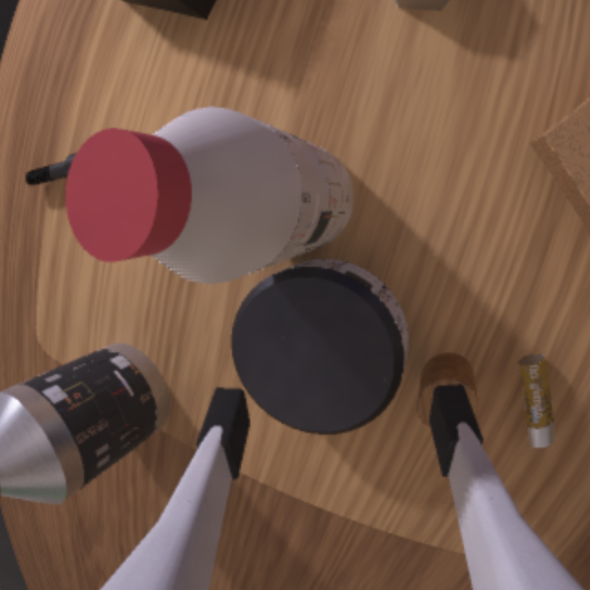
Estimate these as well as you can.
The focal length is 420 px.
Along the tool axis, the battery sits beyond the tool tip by 30 millimetres.
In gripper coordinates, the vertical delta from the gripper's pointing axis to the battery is 31 millimetres down.
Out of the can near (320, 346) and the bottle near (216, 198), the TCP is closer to the can.
